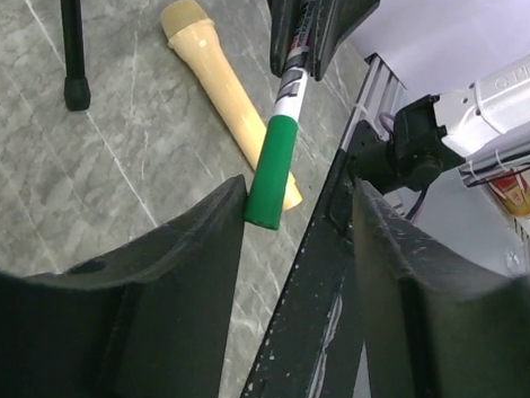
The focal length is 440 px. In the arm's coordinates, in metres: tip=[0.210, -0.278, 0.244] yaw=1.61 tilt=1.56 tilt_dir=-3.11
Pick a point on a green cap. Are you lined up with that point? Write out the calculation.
Green cap: pixel (271, 168)
Going straight down, the gripper lands at: (58, 323)
Error right in the picture: about -0.013 m, after correcting for the viewing angle (in raw pixels, the point is right of the landing spot)
Error up in the picture: about 0.003 m
Picture right, in the arm's axes = (cos(yaw), sin(yaw)) = (cos(1.61), sin(1.61)) = (-0.039, 0.999)
Picture up, in the arm's axes = (-sin(yaw), cos(yaw)) = (-0.999, -0.039)
Move = error right * picture right + error up * picture up = -0.013 * (-0.039, 0.999) + 0.003 * (-0.999, -0.039) = (-0.002, -0.013) m
New position = tip + move = (0.210, -0.278) + (-0.002, -0.013) = (0.208, -0.291) m
Distance to move = sqrt((-0.002)^2 + (-0.013)^2) = 0.013 m
Lined up (within 0.02 m)? 0.013 < 0.02, so yes
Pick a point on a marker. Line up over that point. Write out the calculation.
Marker: pixel (297, 55)
Going straight down, the gripper lands at: (58, 323)
Error right in the picture: about -0.011 m, after correcting for the viewing angle (in raw pixels, the point is right of the landing spot)
Error up in the picture: about 0.052 m
Picture right, in the arm's axes = (cos(yaw), sin(yaw)) = (cos(1.61), sin(1.61)) = (-0.039, 0.999)
Picture up, in the arm's axes = (-sin(yaw), cos(yaw)) = (-0.999, -0.039)
Move = error right * picture right + error up * picture up = -0.011 * (-0.039, 0.999) + 0.052 * (-0.999, -0.039) = (-0.052, -0.013) m
New position = tip + move = (0.210, -0.278) + (-0.052, -0.013) = (0.158, -0.291) m
Distance to move = sqrt((-0.052)^2 + (-0.013)^2) = 0.054 m
Lined up already (within 0.02 m)? 0.054 >= 0.02, so no
